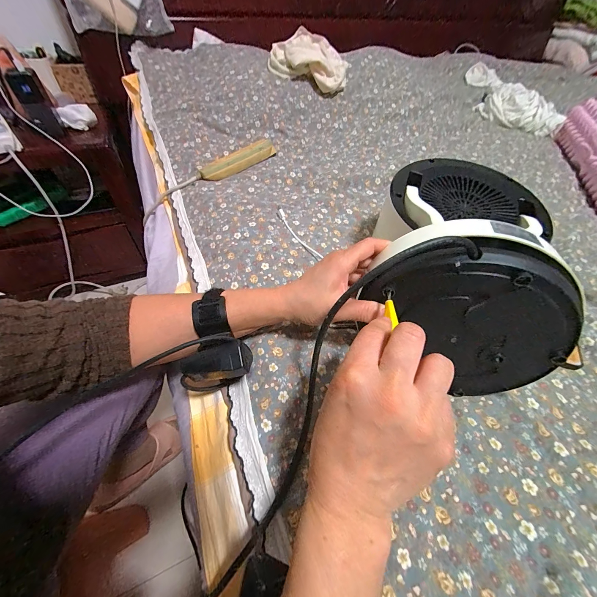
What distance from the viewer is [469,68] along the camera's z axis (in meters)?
1.011

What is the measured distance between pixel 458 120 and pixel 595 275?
1.895 feet

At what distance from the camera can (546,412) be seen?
0.298 metres

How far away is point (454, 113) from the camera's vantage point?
792 mm

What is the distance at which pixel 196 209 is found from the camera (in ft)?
1.676

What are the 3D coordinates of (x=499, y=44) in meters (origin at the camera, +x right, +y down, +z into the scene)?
(0.965, -1.222, 1.313)

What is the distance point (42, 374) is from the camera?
22.6cm

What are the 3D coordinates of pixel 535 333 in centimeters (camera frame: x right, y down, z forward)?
(20.7, 3.1, 23.8)

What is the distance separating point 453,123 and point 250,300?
0.835 meters

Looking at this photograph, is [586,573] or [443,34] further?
[443,34]

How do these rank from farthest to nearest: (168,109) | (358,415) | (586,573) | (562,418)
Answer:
1. (168,109)
2. (562,418)
3. (586,573)
4. (358,415)

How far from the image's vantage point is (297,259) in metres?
0.405

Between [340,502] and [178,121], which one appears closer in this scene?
[340,502]

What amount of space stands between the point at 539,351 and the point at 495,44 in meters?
1.802

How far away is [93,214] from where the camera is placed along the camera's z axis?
856mm

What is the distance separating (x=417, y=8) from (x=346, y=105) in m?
0.778

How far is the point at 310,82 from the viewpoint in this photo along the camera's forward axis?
0.698 metres

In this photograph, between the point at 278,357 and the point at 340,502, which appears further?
the point at 278,357

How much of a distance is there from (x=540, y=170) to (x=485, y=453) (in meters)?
0.715

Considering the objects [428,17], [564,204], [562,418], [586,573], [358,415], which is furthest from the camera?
[428,17]

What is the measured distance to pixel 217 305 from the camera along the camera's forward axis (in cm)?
29.1

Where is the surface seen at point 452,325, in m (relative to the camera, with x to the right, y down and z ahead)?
(0.144, 0.025, 0.256)

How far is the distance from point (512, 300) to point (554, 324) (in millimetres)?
43
